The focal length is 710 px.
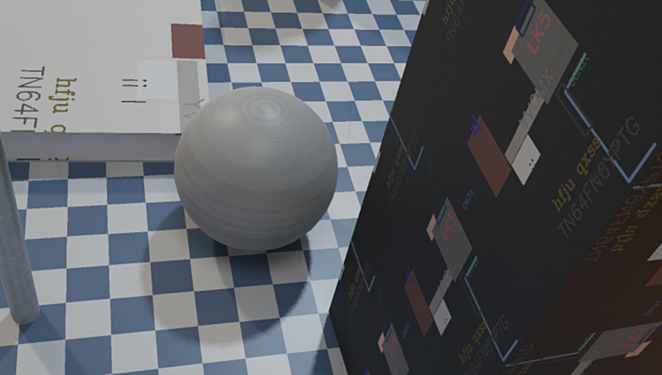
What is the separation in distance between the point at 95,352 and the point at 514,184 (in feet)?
0.497

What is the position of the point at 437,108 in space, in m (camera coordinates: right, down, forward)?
(0.023, -0.017, 0.156)

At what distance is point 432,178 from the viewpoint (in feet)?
0.528

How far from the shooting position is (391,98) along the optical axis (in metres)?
0.334

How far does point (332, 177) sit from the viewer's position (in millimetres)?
238

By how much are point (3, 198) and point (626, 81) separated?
0.152 meters

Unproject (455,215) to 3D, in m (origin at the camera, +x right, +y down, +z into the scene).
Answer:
(0.026, 0.006, 0.152)

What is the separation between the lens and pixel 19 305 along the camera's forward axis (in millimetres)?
217

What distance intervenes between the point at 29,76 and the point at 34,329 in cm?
10.6

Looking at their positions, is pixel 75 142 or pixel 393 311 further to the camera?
pixel 75 142

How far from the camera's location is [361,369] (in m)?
0.218

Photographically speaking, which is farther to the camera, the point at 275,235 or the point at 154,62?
the point at 154,62

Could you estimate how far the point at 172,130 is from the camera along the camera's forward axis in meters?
0.272

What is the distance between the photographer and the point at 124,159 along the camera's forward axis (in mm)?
278

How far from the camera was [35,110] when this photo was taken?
0.875 ft

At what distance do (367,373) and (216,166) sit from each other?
0.078m

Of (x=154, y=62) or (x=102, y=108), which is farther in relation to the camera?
(x=154, y=62)

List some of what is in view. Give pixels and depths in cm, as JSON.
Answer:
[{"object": "ball", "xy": [256, 168], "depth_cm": 22.0}]
